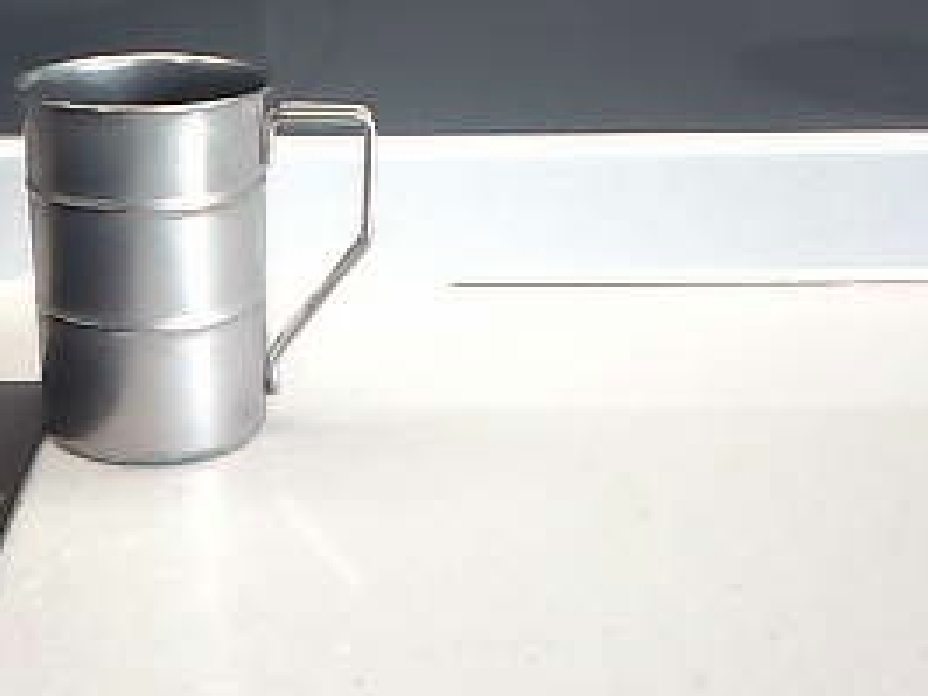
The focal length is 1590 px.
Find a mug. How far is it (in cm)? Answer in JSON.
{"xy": [145, 257], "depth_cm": 43.7}
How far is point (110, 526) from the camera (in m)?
0.42
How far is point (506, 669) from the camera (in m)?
0.36
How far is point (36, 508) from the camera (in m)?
0.44
